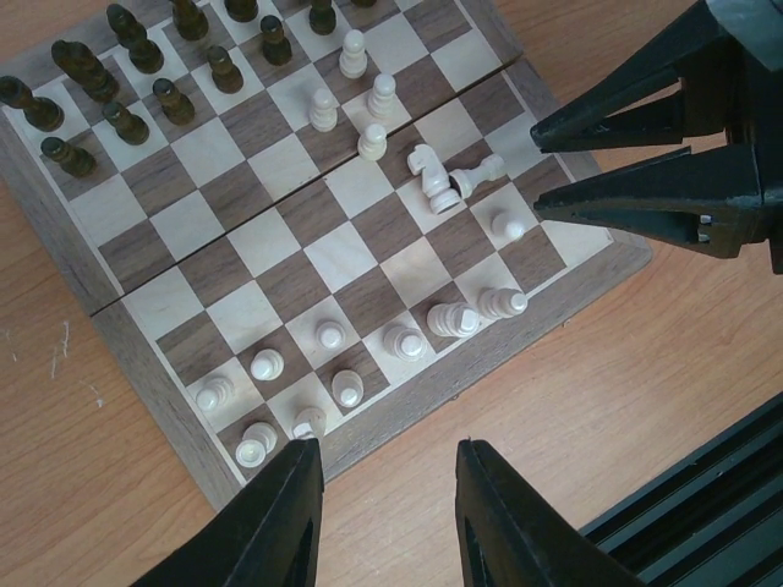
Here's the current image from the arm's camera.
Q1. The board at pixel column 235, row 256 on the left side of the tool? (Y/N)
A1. Y.

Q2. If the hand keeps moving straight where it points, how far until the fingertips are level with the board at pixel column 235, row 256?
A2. 0.17 metres.

